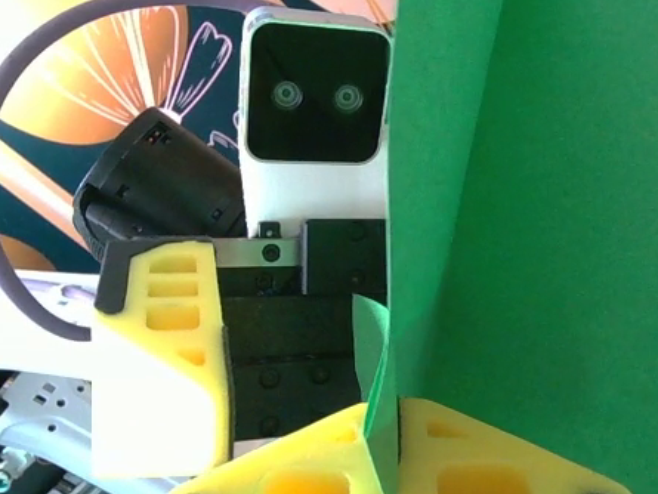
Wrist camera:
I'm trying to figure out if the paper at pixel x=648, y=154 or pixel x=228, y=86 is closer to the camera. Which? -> The paper at pixel x=648, y=154.
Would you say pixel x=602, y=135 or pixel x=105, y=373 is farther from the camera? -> Pixel x=602, y=135.
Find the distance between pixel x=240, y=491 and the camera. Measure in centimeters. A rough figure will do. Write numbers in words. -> Seven centimetres.
